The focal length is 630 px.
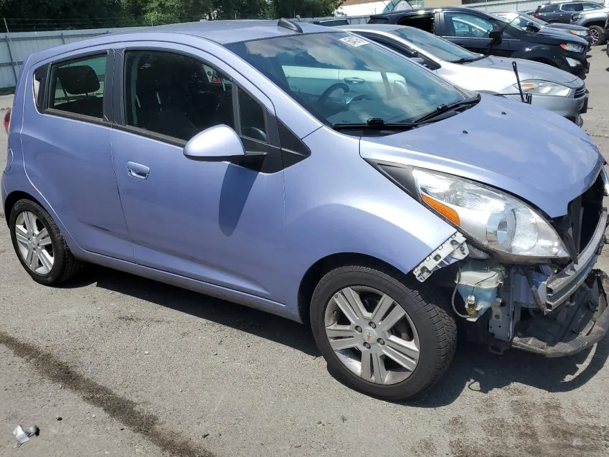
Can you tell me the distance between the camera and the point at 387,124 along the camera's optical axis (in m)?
3.26

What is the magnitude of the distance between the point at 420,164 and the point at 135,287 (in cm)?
268

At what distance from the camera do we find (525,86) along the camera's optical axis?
771 cm

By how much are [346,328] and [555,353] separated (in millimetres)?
966

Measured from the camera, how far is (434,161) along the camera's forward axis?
2927 mm

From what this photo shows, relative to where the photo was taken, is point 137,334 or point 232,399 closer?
point 232,399

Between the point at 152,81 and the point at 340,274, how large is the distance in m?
1.72

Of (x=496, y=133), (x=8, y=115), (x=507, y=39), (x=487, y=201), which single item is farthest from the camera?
(x=507, y=39)

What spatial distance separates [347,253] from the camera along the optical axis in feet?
9.93

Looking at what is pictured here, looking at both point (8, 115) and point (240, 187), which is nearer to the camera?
point (240, 187)

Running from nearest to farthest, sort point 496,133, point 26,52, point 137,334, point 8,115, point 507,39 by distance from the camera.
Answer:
1. point 496,133
2. point 137,334
3. point 8,115
4. point 507,39
5. point 26,52

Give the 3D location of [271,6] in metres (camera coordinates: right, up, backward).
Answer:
(-2.73, 18.37, -51.64)

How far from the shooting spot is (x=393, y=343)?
120 inches

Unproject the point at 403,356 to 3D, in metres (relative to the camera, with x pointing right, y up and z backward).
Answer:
(0.47, -0.61, -3.04)

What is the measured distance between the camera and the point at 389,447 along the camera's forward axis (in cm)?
287

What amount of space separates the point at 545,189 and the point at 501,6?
1767 inches

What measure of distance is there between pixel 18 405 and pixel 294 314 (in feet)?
5.11

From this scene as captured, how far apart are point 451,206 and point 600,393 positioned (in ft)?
4.16

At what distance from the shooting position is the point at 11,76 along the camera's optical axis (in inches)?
901

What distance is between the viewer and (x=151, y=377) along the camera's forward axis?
3535mm

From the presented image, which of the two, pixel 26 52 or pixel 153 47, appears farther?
pixel 26 52

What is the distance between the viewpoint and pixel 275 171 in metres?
3.20

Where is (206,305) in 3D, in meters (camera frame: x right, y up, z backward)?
(-0.69, -0.54, -4.38)
